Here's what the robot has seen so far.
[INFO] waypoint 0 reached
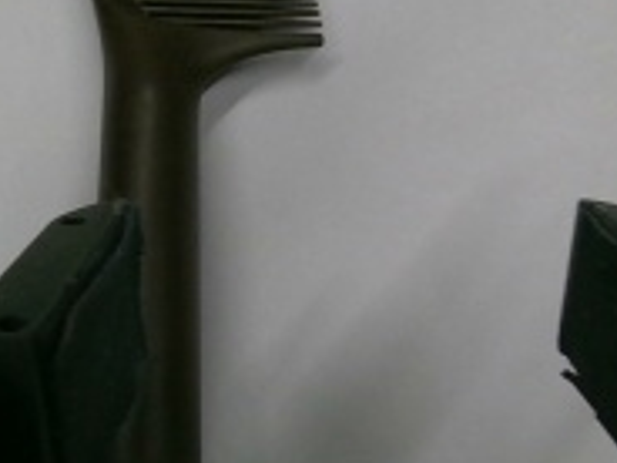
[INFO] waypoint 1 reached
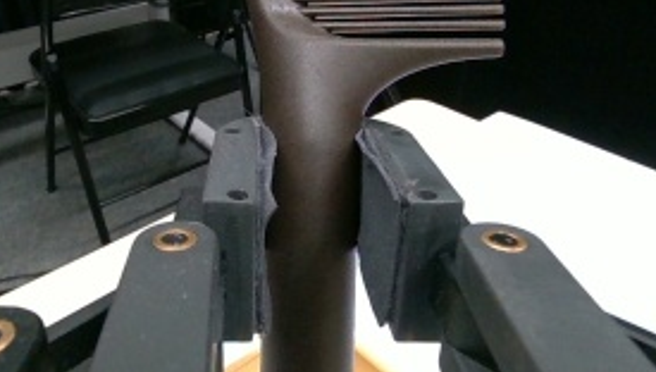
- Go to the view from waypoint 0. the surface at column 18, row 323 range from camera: 7.1 cm
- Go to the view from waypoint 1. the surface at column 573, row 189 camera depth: 45.3 cm
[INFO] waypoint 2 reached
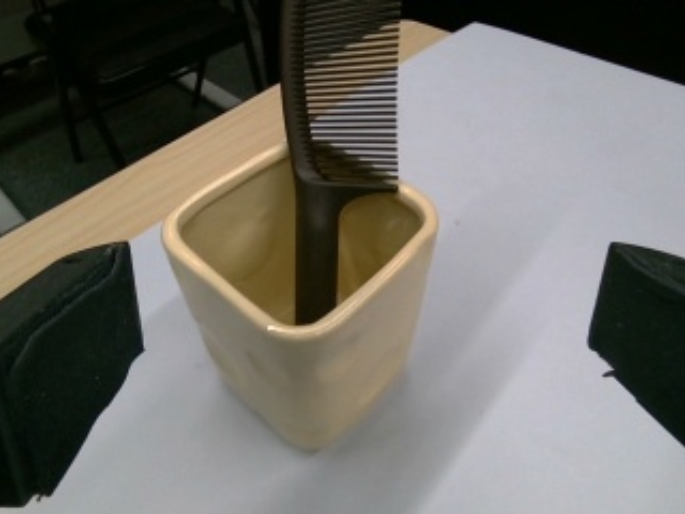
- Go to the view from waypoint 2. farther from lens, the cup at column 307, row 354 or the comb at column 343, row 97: The comb
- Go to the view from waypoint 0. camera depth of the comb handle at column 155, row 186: 13.6 cm
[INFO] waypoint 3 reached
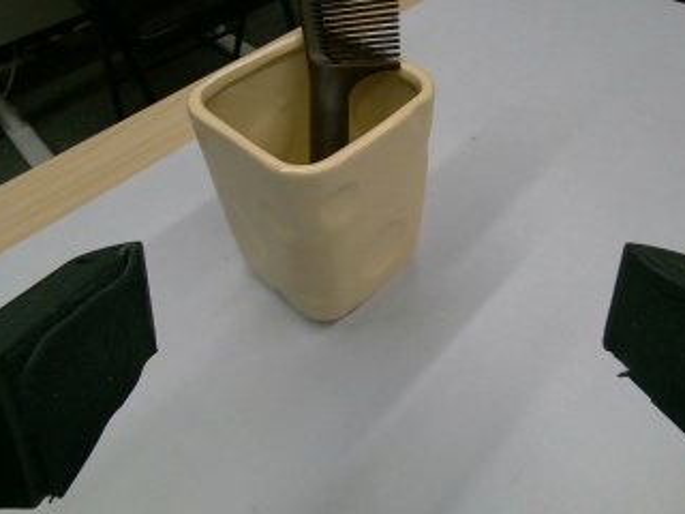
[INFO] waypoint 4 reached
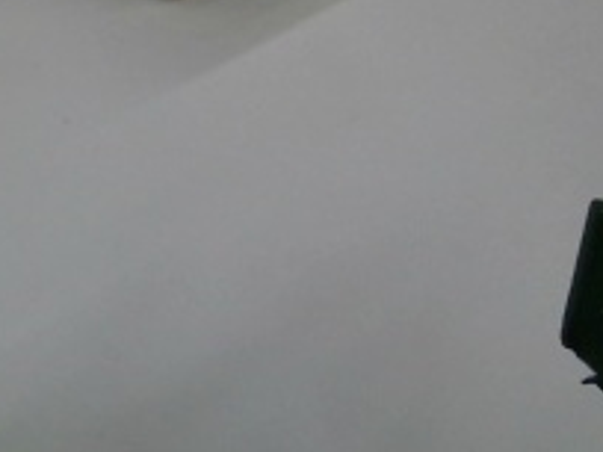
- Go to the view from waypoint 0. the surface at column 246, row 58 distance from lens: 15.9 cm
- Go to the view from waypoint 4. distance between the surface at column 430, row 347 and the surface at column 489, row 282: 3.2 cm
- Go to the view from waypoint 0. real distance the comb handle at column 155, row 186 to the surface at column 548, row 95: 8.7 cm
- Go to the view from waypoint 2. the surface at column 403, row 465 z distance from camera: 21.9 cm
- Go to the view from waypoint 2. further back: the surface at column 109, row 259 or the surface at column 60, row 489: The surface at column 60, row 489
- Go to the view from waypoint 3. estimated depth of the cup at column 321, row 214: 17.6 cm
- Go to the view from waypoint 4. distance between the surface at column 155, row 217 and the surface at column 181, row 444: 7.9 cm
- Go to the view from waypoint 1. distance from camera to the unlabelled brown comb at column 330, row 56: 9.9 cm
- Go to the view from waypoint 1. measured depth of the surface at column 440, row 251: 8.4 cm
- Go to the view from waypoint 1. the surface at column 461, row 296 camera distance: 7.6 cm
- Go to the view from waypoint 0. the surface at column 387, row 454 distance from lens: 13.2 cm
